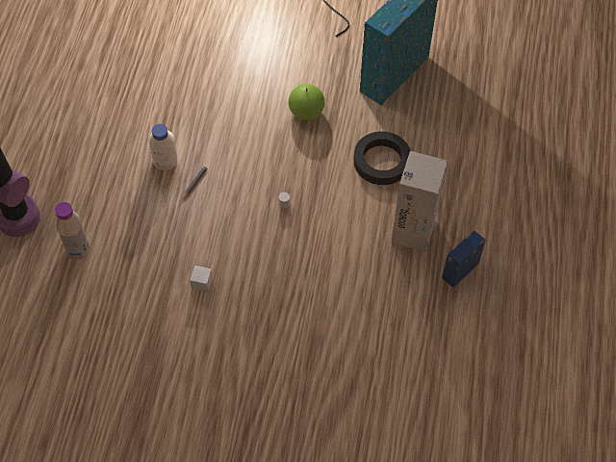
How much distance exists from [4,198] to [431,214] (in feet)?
2.505

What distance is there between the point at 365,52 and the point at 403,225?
1.227 ft

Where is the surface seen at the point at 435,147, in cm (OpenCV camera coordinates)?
(25.6, -16.7, 211.1)

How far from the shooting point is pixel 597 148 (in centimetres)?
211.2

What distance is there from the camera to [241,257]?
1.979 meters

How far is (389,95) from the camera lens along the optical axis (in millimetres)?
2171

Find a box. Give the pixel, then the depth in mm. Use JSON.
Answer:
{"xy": [418, 200], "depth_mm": 1849}

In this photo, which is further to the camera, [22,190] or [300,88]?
[300,88]

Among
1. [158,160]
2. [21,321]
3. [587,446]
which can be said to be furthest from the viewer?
[158,160]

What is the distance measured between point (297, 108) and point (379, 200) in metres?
0.250

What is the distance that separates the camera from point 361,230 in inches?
79.16

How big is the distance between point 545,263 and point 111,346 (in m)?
0.816

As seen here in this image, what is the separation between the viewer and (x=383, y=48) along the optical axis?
202.1cm

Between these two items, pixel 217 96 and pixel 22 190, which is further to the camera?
pixel 217 96

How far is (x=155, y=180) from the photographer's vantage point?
2067mm

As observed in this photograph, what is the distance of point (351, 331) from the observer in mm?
1901

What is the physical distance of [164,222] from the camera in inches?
79.42

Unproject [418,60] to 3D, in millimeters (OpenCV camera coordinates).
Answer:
(229, -355, 2189)
